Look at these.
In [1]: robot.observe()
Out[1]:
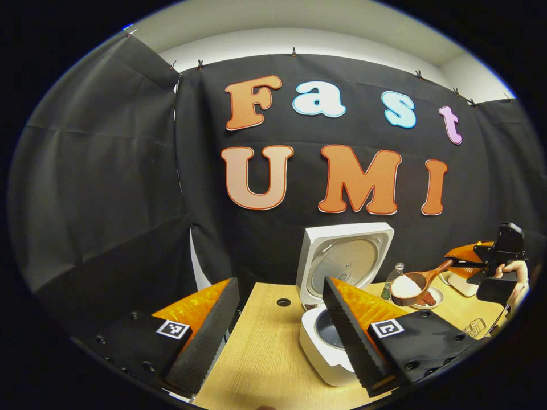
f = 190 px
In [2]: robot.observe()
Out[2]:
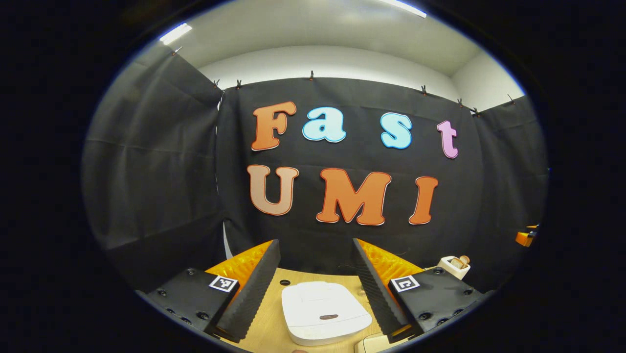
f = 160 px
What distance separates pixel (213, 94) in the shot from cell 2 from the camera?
Approx. 0.736 m

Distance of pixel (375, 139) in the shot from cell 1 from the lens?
Approx. 0.611 m

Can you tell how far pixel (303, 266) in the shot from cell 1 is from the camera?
Approx. 0.315 m

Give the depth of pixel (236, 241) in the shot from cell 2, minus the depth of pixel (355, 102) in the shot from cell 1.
0.282 m

